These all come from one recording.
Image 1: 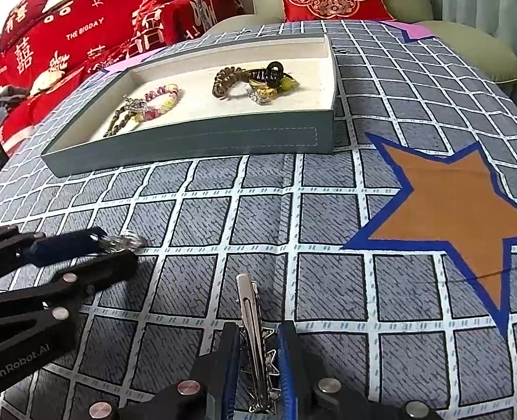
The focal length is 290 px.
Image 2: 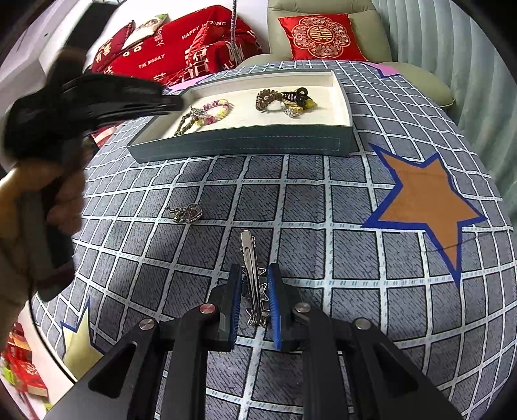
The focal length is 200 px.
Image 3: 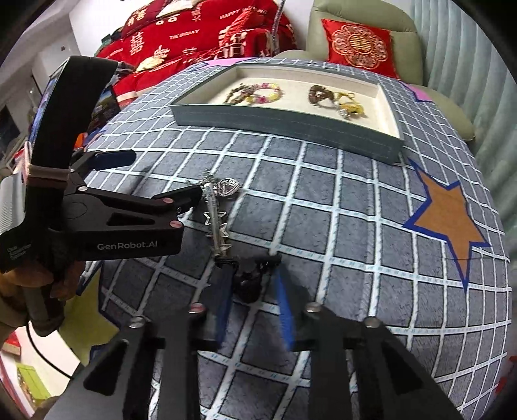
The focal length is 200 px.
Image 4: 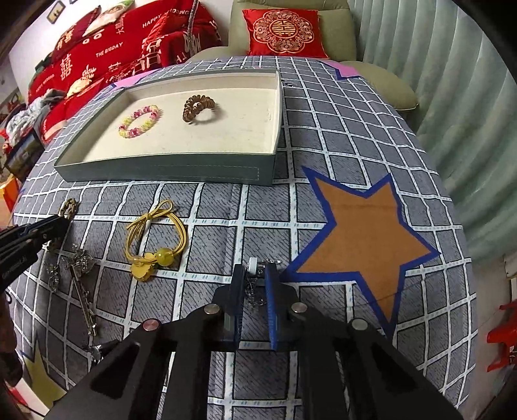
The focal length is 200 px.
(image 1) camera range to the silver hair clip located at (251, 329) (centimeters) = 11.8
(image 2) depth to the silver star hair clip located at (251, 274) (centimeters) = 11.9
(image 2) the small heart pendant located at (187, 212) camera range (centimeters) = 17.4
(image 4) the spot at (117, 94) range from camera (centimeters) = 24.5
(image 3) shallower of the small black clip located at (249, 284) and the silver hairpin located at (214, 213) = small black clip
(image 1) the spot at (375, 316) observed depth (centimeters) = 11.9
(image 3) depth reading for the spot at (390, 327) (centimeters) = 9.7
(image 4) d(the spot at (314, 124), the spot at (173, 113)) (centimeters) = 18.8
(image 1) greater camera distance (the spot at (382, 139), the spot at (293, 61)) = spot at (293, 61)
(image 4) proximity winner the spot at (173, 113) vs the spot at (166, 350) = spot at (166, 350)
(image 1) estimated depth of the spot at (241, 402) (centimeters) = 10.3
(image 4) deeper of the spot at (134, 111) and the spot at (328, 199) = spot at (134, 111)
